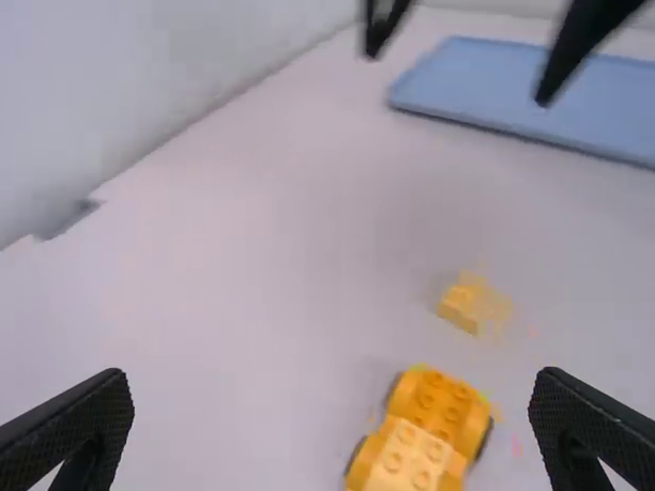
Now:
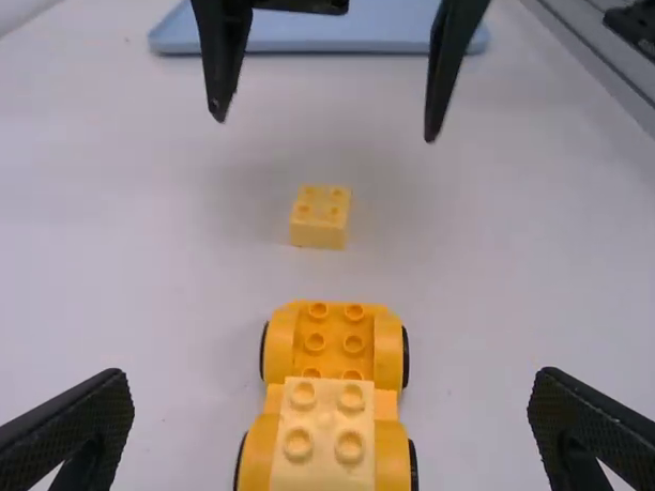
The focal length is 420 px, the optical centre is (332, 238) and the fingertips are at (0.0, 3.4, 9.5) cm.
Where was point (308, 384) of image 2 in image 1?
[412, 429]
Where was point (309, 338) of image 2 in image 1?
[424, 396]
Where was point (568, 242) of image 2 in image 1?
out of view
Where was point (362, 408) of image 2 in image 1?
[439, 460]
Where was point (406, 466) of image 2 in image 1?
out of view
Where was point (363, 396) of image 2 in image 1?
[442, 453]
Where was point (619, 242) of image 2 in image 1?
out of view
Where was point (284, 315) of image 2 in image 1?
[413, 372]
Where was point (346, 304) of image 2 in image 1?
[457, 383]
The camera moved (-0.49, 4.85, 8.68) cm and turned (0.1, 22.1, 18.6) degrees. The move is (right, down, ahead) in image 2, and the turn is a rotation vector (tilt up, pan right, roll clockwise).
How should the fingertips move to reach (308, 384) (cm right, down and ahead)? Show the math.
In image 1: (412, 429)
Lens distortion: small
Corrected for the turn = (412, 429) rotated by (-0.1, -22.1, -18.6) degrees = (307, 416)
Parallax in y = 416 − 384 = 32 px
Pixels from centre = 416 − 238 = 178 px
Depth = (focal length × move down − pixels from centre × move ahead) ÷ parallax = (420 × 4.85 − 178 × 8.68) ÷ 32 = (2037 − 1545.04) ÷ 32 = 491.96 ÷ 32 = 15.4 cm
Right of the camera = (x − centre x) × depth ÷ focal length = (308 − 332) × 15.4 ÷ 420 = -0.9 cm
Down from the camera = (y − centre y) × depth ÷ focal length = (384 − 238) × 15.4 ÷ 420 = 5.4 cm
Offset = (right, down, depth) − fingertips = (-0.9, 5.4, 15.4) − (0.0, 3.4, 9.5) = (-0.9, 2.0, 5.9) cm
Between the fingers? no
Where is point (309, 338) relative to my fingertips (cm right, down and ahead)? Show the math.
In image 1: (424, 396)
Lens distortion: small
Corrected for the turn = (424, 396) rotated by (-0.1, -22.1, -18.6) degrees = (307, 381)
Parallax in y = 381 − 338 = 43 px
Pixels from centre = 381 − 238 = 143 px
Depth = (focal length × move down − pixels from centre × move ahead) ÷ parallax = (420 × 4.85 − 143 × 8.68) ÷ 43 = (2037 − 1241.24) ÷ 43 = 795.76 ÷ 43 = 18.5 cm
Right of the camera = (x − centre x) × depth ÷ focal length = (309 − 332) × 18.5 ÷ 420 = -1.0 cm
Down from the camera = (y − centre y) × depth ÷ focal length = (338 − 238) × 18.5 ÷ 420 = 4.4 cm
Offset = (right, down, depth) − fingertips = (-1.0, 4.4, 18.5) − (0.0, 3.4, 9.5) = (-1.0, 1.0, 9.0) cm
Between the fingers? no
